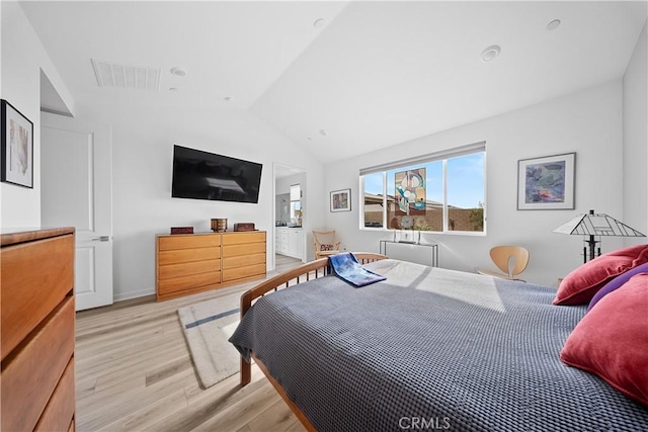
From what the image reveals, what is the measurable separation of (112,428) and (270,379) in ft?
2.94

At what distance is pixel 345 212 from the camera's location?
5109 mm

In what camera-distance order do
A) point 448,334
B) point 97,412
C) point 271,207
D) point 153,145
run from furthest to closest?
point 271,207, point 153,145, point 97,412, point 448,334

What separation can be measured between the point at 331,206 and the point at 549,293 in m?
4.24

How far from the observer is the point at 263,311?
4.51 feet

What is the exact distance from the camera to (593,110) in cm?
235

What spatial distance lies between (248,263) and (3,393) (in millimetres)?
3557

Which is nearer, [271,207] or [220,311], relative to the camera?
[220,311]

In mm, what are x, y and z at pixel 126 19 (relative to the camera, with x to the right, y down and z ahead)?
(-1599, -1586, 1820)

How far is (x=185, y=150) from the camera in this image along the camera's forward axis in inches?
132

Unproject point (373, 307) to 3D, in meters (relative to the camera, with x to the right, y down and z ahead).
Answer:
(0.29, 0.53, 1.31)

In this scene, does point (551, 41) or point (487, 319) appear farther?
point (551, 41)

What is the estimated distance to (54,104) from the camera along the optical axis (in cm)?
246

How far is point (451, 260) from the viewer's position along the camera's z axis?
3.48 m

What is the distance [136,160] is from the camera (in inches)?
124

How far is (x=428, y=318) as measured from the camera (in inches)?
46.0

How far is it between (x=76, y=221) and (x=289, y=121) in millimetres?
3254

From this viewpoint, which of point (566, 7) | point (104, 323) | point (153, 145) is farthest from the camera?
point (153, 145)

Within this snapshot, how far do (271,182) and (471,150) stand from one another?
135 inches

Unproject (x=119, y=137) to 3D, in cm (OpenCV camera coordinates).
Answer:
(-276, -107, 305)

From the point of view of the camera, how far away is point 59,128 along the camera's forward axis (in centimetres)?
246

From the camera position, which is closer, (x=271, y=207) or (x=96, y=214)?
(x=96, y=214)

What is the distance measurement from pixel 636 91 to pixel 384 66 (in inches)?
86.3
